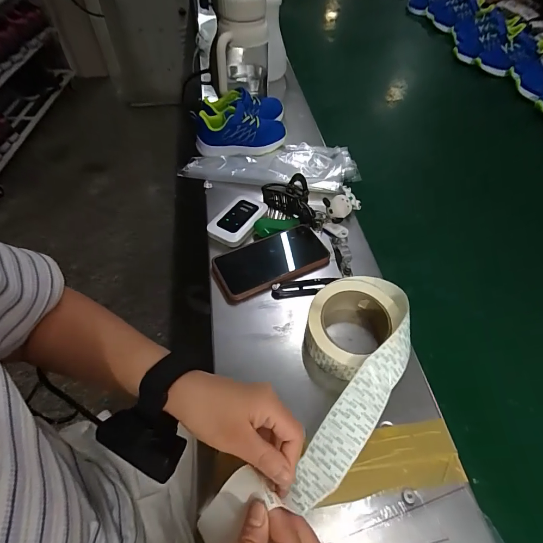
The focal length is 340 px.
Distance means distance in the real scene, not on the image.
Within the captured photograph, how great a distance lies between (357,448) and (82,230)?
5.153 ft

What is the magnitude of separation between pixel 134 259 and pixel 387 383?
1.29 m

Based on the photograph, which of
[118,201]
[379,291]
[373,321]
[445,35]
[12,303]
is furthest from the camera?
[118,201]

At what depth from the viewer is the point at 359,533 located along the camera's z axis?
0.31m

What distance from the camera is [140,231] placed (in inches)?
59.24

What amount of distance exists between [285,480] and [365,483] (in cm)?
11.4

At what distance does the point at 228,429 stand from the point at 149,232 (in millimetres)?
1365

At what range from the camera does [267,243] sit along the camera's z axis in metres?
0.51

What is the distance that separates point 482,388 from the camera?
412 mm

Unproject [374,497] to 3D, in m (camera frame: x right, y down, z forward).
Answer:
(0.098, 0.214, 0.324)

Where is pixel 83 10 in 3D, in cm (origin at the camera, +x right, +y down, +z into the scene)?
(-110.2, -153.0, 200.6)

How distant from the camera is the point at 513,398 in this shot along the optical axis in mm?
413

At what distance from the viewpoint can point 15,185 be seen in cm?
163.4

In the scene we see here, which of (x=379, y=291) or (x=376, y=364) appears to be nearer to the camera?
(x=376, y=364)

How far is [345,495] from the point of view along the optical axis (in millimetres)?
328

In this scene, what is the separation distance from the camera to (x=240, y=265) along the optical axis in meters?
0.49

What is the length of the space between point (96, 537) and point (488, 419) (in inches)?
15.82

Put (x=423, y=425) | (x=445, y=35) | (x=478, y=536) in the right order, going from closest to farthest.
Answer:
1. (x=478, y=536)
2. (x=423, y=425)
3. (x=445, y=35)

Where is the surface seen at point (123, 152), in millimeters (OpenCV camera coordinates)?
(-822, -662, 1897)

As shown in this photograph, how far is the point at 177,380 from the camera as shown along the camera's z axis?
28.0cm

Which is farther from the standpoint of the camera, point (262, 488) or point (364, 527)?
point (364, 527)

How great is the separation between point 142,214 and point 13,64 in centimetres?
97.6

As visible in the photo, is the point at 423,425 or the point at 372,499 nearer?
the point at 372,499
